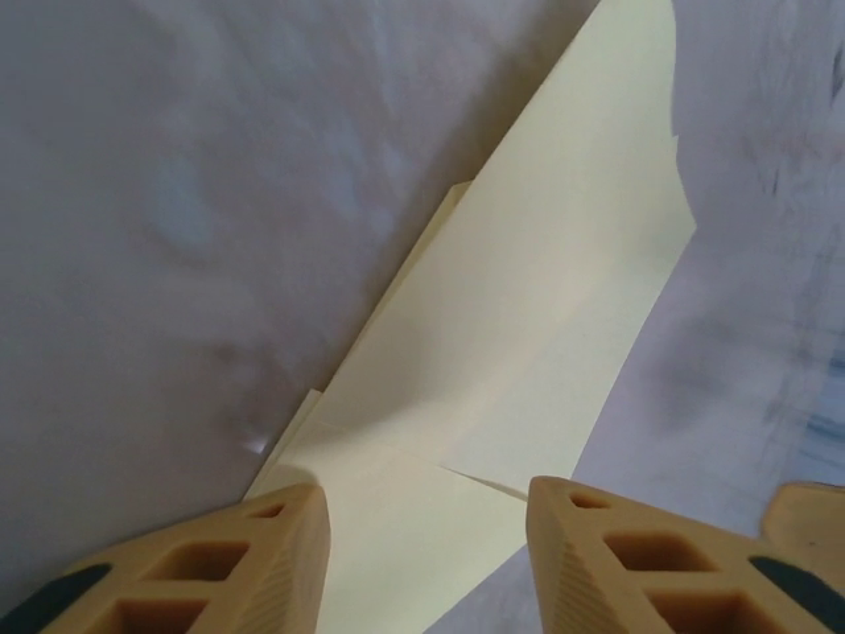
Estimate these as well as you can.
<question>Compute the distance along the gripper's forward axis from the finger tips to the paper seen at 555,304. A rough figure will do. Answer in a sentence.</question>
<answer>Depth-wise, along the approach, the paper seen at 555,304 lies in front of the fingers by 2 in.</answer>
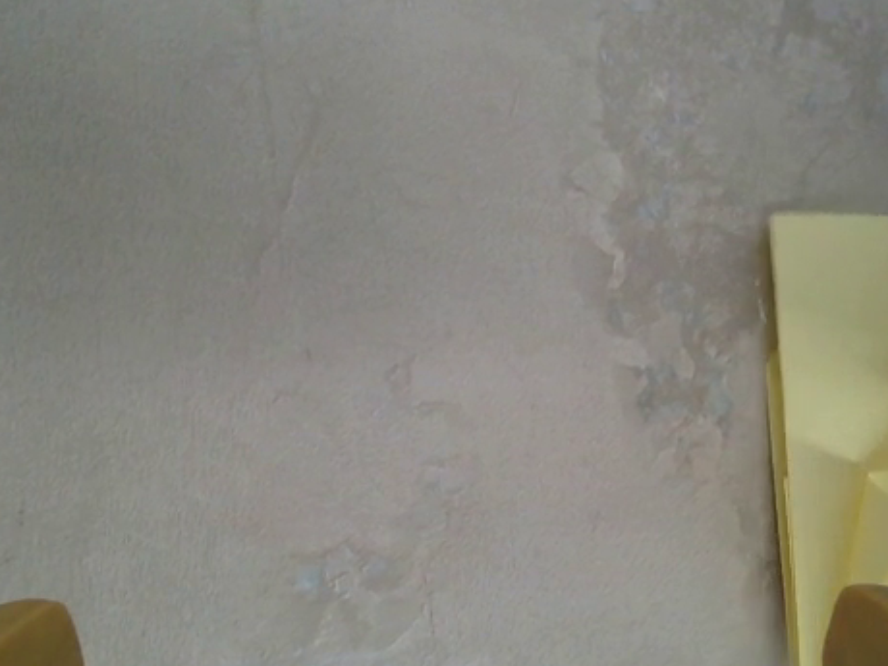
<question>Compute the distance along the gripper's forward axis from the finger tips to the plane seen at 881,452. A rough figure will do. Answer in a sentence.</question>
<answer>Depth-wise, along the approach, the plane seen at 881,452 lies in front of the fingers by 7 in.</answer>
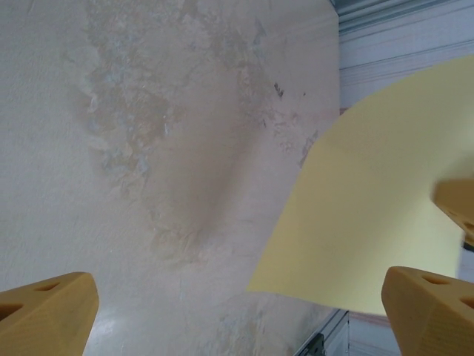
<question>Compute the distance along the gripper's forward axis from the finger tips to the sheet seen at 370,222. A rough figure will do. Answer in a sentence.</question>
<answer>Depth-wise, along the approach, the sheet seen at 370,222 lies in front of the fingers by 4 in.</answer>
